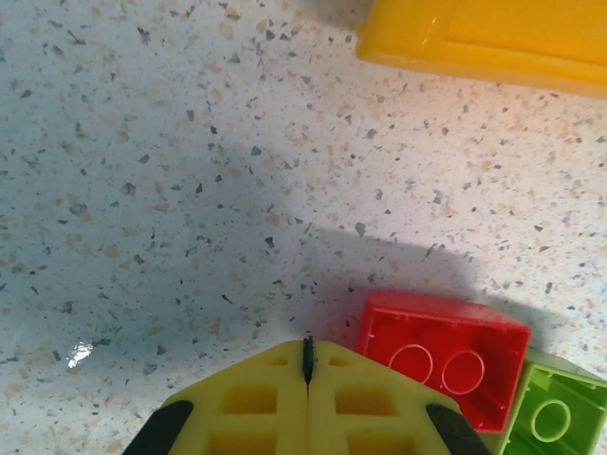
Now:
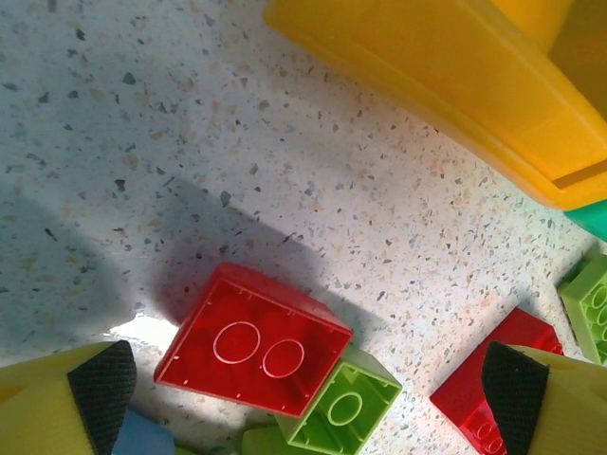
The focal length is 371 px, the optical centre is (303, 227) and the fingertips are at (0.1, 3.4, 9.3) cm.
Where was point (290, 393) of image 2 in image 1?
[483, 409]
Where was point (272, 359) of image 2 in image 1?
[451, 376]
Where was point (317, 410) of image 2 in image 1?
[516, 428]
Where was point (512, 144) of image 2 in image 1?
out of view
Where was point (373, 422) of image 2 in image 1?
[590, 434]
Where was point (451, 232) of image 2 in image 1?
out of view
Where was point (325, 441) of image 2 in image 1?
out of view
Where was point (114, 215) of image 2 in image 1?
[271, 270]
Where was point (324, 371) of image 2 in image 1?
[513, 377]
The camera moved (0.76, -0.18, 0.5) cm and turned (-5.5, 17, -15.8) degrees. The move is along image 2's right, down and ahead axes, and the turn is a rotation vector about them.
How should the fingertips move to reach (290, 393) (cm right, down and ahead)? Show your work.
In image 1: (483, 409)
Lens distortion: small
Corrected for the turn = (483, 409) rotated by (5.5, -17, 15.8) degrees = (314, 379)
Parallax in x = 314 − 290 = 24 px
Pixels from centre = 314 − 303 = 11 px
Depth = (focal length × move right − pixels from centre × move ahead) / parallax = (371 × 0.76 − 11 × 0.5) / 24 = (281.96 − 5.5) / 24 = 276.46 / 24 = 11.5 cm
Right of the camera = (x − centre x) × depth / focal length = (290 − 303) × 11.5 / 371 = -0.4 cm
Down from the camera = (y − centre y) × depth / focal length = (393 − 227) × 11.5 / 371 = 5.1 cm
Offset = (right, down, depth) − fingertips = (-0.4, 5.1, 11.5) − (0.1, 3.4, 9.3) = (-0.5, 1.7, 2.2) cm
If I closed now, would that point be between the fingertips? no
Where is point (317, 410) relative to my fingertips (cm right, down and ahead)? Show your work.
In image 1: (516, 428)
Lens distortion: small, but the shift is too small to rely on once the turn is undone
Estimated depth ≈ 13.1 cm
Right of the camera = (x − centre x) × depth / focal length = (317 − 303) × 13.1 / 371 = 0.5 cm
Down from the camera = (y − centre y) × depth / focal length = (410 − 227) × 13.1 / 371 = 6.5 cm
Offset = (right, down, depth) − fingertips = (0.5, 6.5, 13.1) − (0.1, 3.4, 9.3) = (0.4, 3.1, 3.8) cm
If I closed now, would that point be between the fingertips? no
